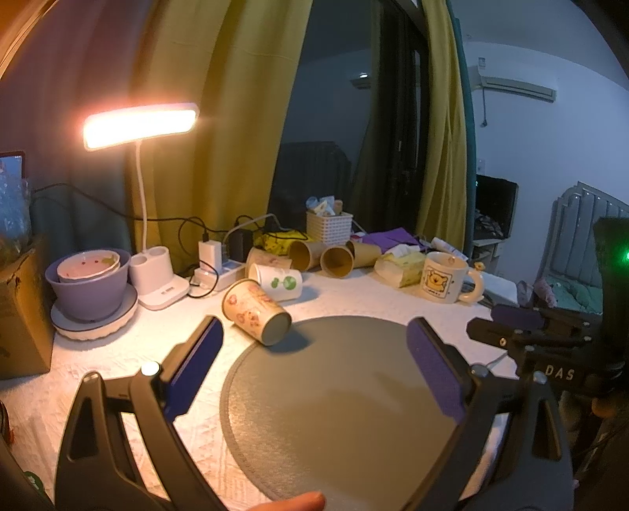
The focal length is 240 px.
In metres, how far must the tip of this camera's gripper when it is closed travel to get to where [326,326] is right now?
0.240

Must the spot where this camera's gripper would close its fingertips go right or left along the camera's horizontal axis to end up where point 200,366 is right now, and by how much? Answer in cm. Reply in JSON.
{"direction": "left", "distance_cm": 4.6}

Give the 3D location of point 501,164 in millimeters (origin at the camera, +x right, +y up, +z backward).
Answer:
(1685, 806, -1557)

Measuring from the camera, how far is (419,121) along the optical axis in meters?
1.065

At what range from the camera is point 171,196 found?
399mm

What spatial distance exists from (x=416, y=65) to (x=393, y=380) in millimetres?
1511

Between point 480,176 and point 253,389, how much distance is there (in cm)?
211.1

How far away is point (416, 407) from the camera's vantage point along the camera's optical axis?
20.9 centimetres

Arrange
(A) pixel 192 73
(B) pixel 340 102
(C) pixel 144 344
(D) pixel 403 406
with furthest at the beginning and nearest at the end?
(B) pixel 340 102
(A) pixel 192 73
(C) pixel 144 344
(D) pixel 403 406

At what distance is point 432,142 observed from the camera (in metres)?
1.022

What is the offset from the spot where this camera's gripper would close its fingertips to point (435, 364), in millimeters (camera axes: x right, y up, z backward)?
(49, -9, 50)

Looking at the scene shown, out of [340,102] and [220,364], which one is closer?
[220,364]

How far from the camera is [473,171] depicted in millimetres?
1048

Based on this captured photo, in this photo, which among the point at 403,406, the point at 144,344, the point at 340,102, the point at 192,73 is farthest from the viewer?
the point at 340,102

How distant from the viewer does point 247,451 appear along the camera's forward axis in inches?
6.07

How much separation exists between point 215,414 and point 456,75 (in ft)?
5.501

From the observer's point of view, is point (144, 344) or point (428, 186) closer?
point (144, 344)

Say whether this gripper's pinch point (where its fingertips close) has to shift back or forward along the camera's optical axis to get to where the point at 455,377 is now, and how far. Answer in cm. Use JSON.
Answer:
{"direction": "back", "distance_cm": 6.5}

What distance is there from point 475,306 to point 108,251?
0.730 m

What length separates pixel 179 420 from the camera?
0.552 ft

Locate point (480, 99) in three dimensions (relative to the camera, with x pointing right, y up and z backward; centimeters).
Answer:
(159.5, 147.7, -150.3)

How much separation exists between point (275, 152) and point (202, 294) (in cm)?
34.7

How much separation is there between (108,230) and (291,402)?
0.410 meters

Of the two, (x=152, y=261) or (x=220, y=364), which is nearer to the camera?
(x=220, y=364)

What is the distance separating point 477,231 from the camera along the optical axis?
1.319 m

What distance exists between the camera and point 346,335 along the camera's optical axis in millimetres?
340

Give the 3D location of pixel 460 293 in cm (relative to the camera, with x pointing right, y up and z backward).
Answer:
(31.8, -8.4, -44.5)
